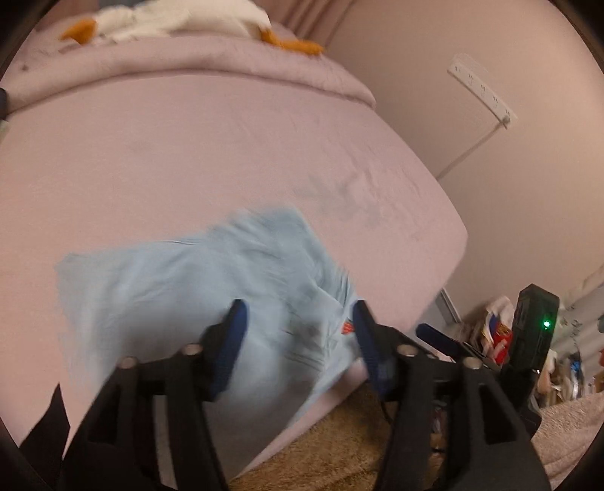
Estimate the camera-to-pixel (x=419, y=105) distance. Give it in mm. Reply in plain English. It's 925 mm away.
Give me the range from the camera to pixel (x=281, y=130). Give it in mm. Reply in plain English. The camera is 394 mm from pixel (x=281, y=130).
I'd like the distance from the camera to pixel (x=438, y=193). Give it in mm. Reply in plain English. I'd estimate 624 mm.
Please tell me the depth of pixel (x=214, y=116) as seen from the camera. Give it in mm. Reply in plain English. Approximately 335 mm.
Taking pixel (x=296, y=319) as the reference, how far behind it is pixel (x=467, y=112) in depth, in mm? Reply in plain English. Pixel (x=467, y=112) sits 528 mm further back.
